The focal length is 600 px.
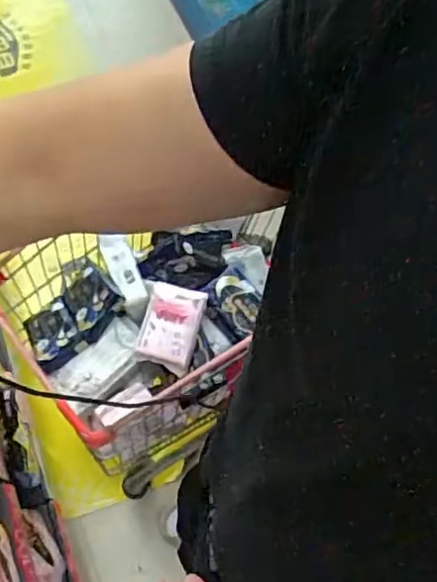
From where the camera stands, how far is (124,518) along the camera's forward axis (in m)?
1.423

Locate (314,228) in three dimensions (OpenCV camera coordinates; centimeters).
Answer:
(5.4, -3.4, 36.8)

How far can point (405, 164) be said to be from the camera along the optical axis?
341 mm

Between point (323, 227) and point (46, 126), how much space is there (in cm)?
16.8

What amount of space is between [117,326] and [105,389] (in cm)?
10.8

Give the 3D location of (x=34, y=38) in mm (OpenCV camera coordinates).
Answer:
(-676, -893, 2234)

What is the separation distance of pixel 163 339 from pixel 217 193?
0.571 m

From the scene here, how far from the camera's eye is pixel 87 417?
3.144 feet

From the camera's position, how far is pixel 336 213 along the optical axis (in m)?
0.360

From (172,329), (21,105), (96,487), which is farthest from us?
(96,487)

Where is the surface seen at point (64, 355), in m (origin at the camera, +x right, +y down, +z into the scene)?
(-0.256, 0.110, 0.962)

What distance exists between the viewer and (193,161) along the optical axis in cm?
36.2

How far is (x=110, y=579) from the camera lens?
126.7 centimetres

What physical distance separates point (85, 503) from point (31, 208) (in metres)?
1.169

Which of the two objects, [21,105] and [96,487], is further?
[96,487]

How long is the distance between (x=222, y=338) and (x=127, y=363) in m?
0.169

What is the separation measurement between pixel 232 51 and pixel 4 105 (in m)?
0.132

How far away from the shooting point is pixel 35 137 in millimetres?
346

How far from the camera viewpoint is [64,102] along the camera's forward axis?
340mm

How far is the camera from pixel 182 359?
3.040ft

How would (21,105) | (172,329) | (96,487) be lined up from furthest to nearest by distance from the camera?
(96,487), (172,329), (21,105)

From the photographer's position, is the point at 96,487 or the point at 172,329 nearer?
the point at 172,329
